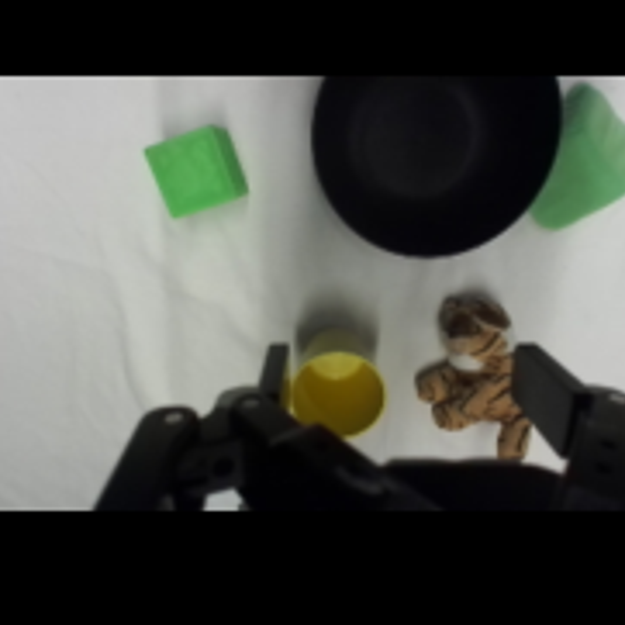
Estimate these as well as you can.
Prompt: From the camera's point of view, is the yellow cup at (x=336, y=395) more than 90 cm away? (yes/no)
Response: no

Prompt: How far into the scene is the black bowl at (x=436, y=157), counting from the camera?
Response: roughly 34.6 cm

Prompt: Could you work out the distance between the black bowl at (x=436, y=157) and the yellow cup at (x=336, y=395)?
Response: roughly 23.2 cm

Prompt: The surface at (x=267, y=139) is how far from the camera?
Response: roughly 35.5 cm

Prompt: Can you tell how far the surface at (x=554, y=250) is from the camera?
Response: roughly 37.1 cm

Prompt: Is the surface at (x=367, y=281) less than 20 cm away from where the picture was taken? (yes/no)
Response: no

